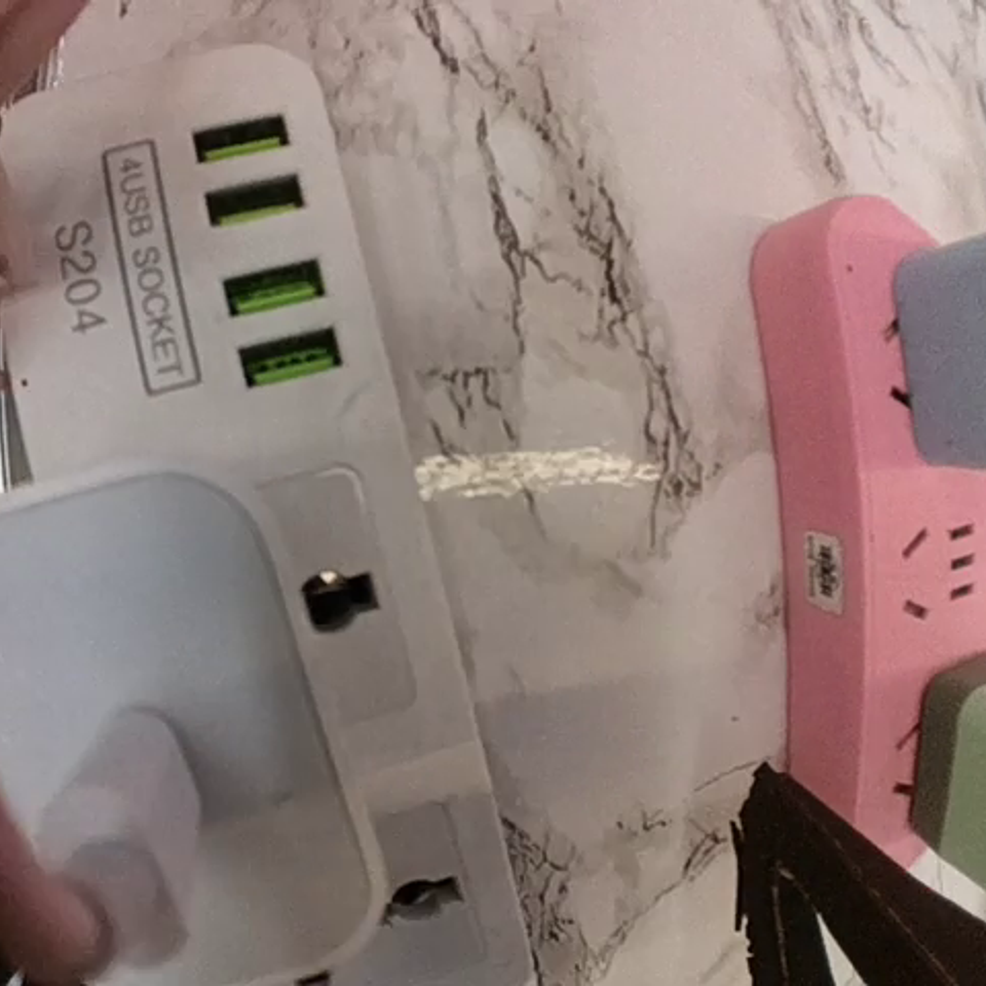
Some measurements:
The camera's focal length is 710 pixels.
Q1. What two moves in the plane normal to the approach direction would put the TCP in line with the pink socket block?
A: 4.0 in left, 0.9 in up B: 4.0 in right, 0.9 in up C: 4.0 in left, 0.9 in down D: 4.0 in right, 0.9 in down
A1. B

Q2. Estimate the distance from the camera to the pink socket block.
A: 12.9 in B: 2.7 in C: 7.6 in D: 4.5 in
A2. D

